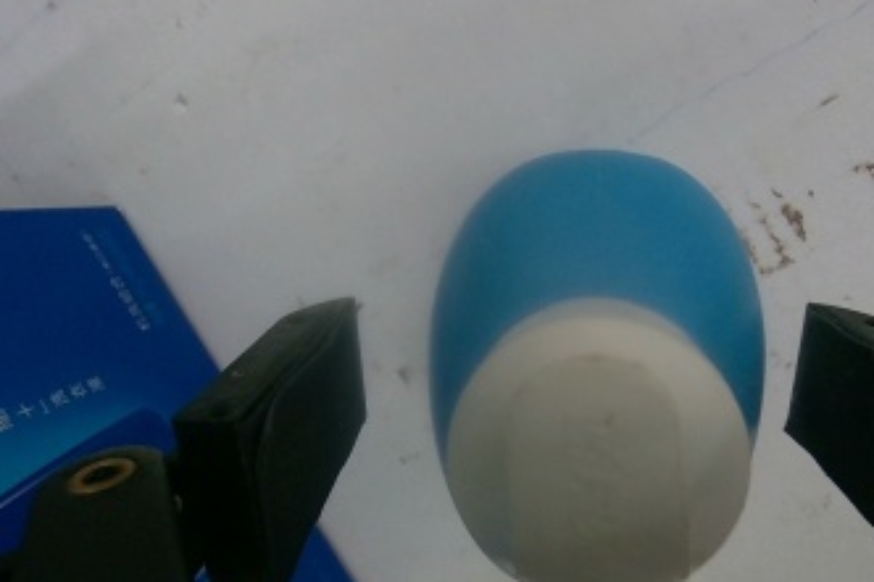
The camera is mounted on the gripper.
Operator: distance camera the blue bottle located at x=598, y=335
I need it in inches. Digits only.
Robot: 2.3
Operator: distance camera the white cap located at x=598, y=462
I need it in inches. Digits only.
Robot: 2.3
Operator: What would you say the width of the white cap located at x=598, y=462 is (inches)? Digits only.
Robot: 1.2
